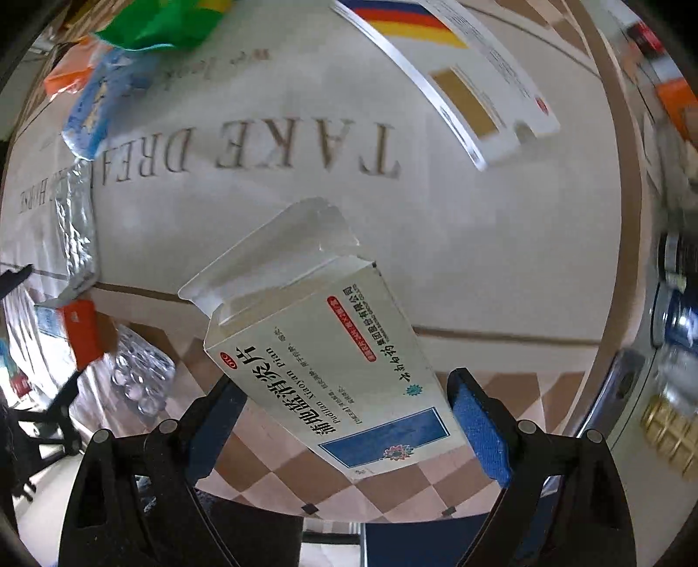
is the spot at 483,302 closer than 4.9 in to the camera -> nope
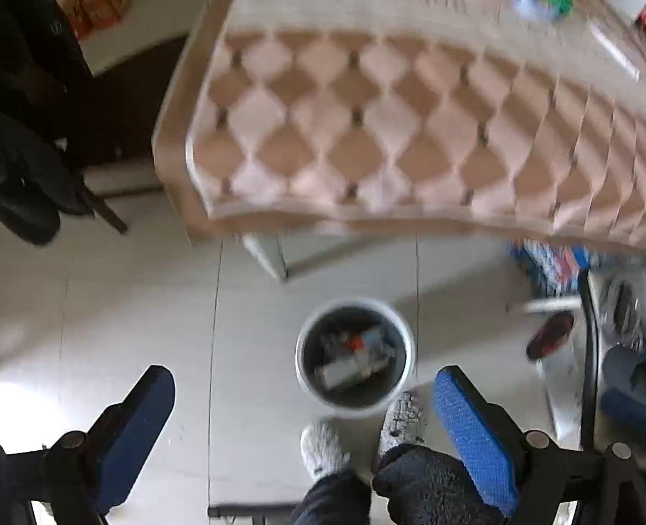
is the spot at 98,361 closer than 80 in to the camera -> yep
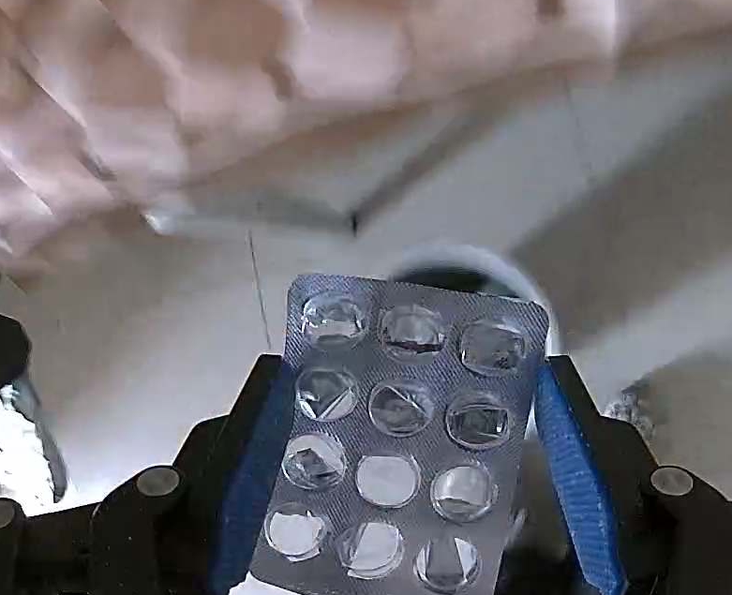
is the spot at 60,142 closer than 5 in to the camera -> nope
